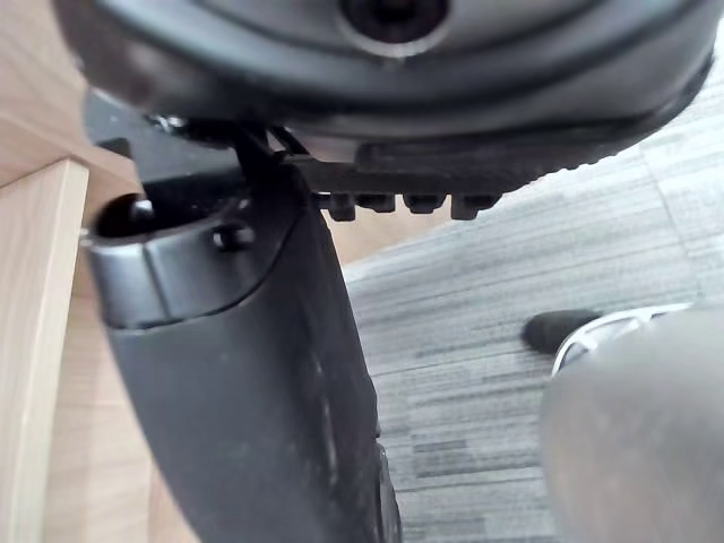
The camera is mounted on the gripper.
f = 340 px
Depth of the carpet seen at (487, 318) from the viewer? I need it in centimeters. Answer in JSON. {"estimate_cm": 57.0}
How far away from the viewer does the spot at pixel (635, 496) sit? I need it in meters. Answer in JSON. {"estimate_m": 0.116}
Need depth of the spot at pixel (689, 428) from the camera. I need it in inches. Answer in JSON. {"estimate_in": 4.4}
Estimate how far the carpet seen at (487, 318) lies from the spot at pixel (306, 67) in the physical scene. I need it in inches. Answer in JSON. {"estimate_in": 22.6}
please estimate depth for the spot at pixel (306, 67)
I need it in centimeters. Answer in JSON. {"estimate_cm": 4.4}
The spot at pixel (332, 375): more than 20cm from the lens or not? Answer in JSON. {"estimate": false}
